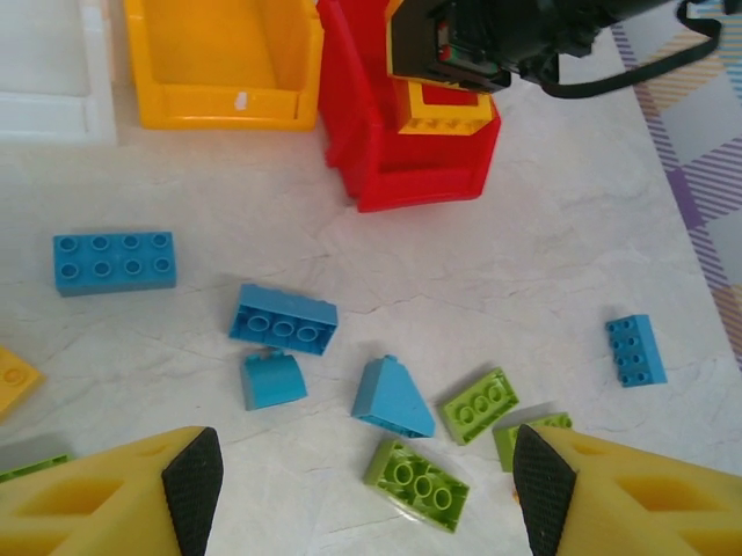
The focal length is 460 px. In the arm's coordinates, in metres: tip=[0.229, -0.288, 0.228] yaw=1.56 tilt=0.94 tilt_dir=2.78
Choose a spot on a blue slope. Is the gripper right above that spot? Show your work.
Blue slope: at (394, 397)
Going straight down, the gripper lands at: (214, 464)
Offset right in the picture ≈ 0.104 m
Offset up in the picture ≈ 0.040 m
Picture right, in the arm's axes = (cos(yaw), sin(yaw)) = (cos(1.56), sin(1.56)) = (0.011, 1.000)
Picture up, in the arm's axes = (-sin(yaw), cos(yaw)) = (-1.000, 0.011)
Move = offset right × picture right + offset up × picture up = 0.104 × (0.011, 1.000) + 0.040 × (-1.000, 0.011) = (-0.039, 0.104) m
Goal = tip + move = (0.229, -0.288) + (-0.039, 0.104) = (0.190, -0.184) m
Distance to move = √((-0.039)² + 0.104²) = 0.111 m
Lined up (within 0.02 m)? 0.111 ≥ 0.02, so no
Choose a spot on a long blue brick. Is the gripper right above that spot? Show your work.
Long blue brick: at (114, 262)
Going straight down, the gripper lands at: (214, 464)
Offset right in the picture ≈ -0.072 m
Offset up in the picture ≈ 0.109 m
Picture right, in the arm's axes = (cos(yaw), sin(yaw)) = (cos(1.56), sin(1.56)) = (0.011, 1.000)
Picture up, in the arm's axes = (-sin(yaw), cos(yaw)) = (-1.000, 0.011)
Move = offset right × picture right + offset up × picture up = -0.072 × (0.011, 1.000) + 0.109 × (-1.000, 0.011) = (-0.110, -0.071) m
Goal = tip + move = (0.229, -0.288) + (-0.110, -0.071) = (0.119, -0.359) m
Distance to move = √((-0.110)² + (-0.071)²) = 0.131 m
Lined up (within 0.02 m)? 0.131 ≥ 0.02, so no
